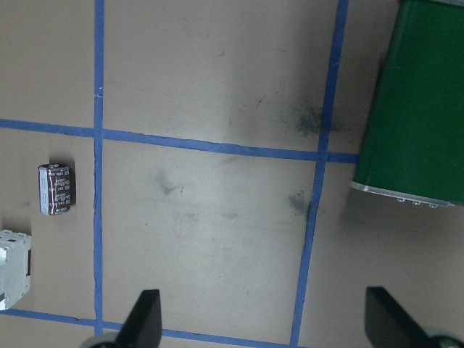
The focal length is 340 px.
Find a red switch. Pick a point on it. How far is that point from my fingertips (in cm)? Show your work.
Where the fingertips would meet: at (259, 295), depth ~ 16.0 cm
Red switch: at (12, 264), depth ~ 37.1 cm
Ahead = object depth - fingertip depth = 37.1 - 16.0 = 21.1 cm
Right of the fingertips ~ -25.9 cm
Down from the fingertips ~ 4.3 cm
Straight-line distance = sqrt(ahead**2 + right**2 + down**2) = sqrt(21.1**2 + (-25.9)**2 + 4.3**2) = 33.7 cm
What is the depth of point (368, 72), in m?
0.34
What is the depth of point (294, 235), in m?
0.38
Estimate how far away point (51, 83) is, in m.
0.36
